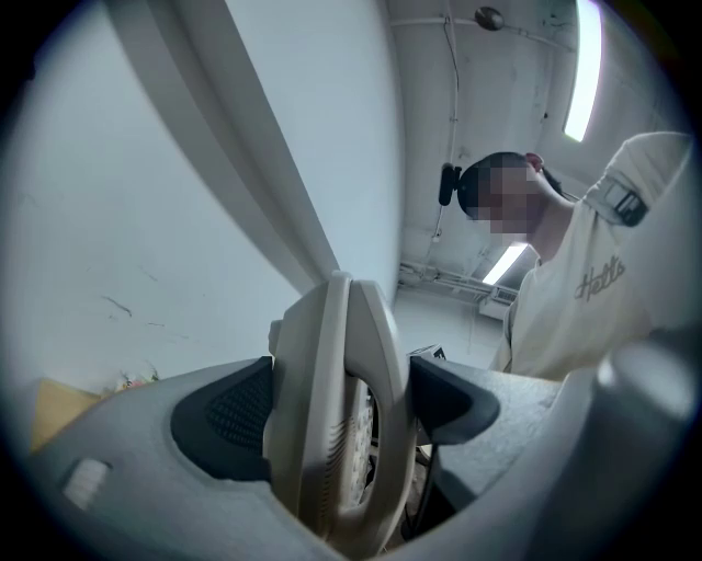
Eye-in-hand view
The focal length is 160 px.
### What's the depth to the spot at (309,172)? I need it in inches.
About 16.3 in from the camera.

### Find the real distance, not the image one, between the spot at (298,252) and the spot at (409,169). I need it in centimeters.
Straight line: 176.4 cm.

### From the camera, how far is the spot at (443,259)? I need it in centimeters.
It's about 273.6 cm away.

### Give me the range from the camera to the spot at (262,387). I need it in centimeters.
Maybe 6.8 cm.

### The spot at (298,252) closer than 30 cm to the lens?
No.

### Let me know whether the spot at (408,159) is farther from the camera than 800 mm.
Yes.

